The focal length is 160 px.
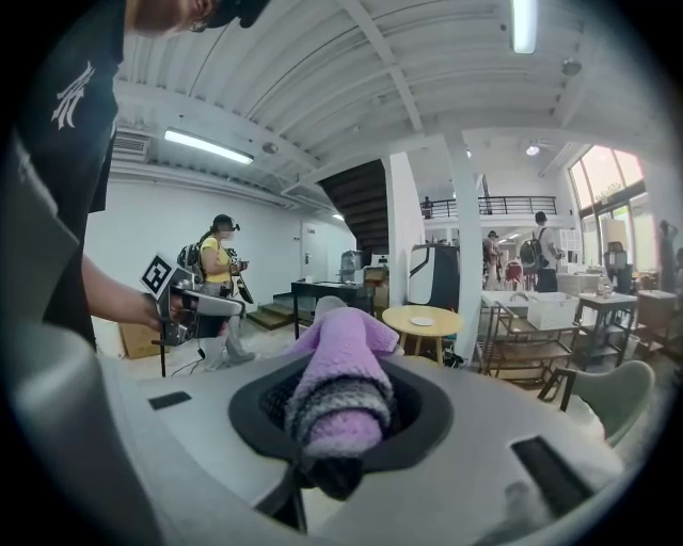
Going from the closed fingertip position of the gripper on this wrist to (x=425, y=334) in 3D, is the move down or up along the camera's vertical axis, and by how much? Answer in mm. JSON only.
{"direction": "down", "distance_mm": 303}

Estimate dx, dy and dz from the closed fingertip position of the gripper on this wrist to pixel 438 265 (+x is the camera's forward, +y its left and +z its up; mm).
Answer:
(1746, -1232, 123)

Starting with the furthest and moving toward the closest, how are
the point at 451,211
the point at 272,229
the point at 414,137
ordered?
the point at 451,211 → the point at 272,229 → the point at 414,137

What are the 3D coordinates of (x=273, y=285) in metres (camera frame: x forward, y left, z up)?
(3.606, 1.558, -0.344)

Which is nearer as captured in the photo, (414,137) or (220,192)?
(414,137)

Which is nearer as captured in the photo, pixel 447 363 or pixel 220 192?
pixel 447 363

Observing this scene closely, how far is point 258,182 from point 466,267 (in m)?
3.849

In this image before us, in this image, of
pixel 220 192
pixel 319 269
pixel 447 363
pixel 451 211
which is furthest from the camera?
pixel 451 211

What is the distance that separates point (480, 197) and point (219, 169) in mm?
8616

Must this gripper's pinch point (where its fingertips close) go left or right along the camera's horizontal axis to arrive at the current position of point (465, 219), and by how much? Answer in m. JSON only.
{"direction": "right", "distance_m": 1.241}

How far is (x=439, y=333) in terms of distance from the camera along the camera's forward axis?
79.2 centimetres

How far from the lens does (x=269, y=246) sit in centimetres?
350.7

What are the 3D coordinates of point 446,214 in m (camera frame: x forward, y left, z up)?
(5.960, -4.508, 2.371)

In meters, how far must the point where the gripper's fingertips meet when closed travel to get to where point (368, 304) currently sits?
1.934

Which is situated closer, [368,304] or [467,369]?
[467,369]

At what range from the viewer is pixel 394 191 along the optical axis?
1.957 metres

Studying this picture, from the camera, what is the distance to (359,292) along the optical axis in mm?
1573

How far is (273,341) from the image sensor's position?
6.795ft

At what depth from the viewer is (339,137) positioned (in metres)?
1.856

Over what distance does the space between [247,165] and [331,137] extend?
1.597 m

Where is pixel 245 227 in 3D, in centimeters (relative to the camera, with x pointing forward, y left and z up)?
(302.9, 196.5, 89.3)

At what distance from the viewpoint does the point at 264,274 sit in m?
3.402

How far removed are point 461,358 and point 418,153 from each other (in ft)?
17.058

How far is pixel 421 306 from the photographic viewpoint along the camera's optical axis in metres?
1.292

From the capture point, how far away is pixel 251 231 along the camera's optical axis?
10.286ft

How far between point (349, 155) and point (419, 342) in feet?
8.112

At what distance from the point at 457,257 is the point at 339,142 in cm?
223.6
